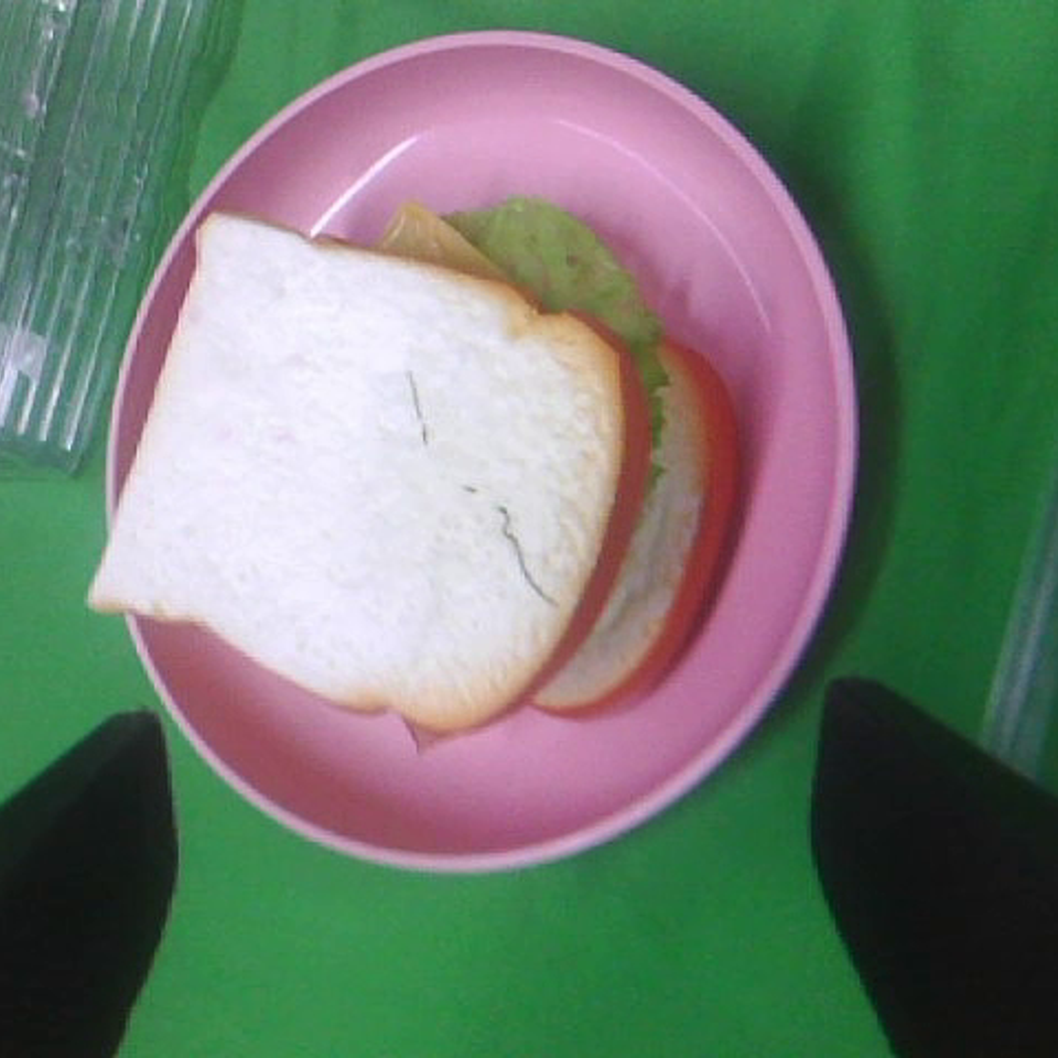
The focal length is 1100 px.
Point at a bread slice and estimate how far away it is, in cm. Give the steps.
Location: (386, 483)
Edge pixels: (320, 693), (448, 269)
Span in the image = √((448 - 320)² + (693 - 269)²) = 443 px
True span ≈ 10.4 cm
Distance = focal length · true span / span in the image = 1100 · 10.4 / 443 = 25.8 cm
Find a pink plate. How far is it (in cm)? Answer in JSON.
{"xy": [468, 120], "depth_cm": 30.3}
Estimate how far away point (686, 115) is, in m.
0.257
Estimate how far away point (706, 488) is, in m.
0.255
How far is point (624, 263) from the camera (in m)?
0.282
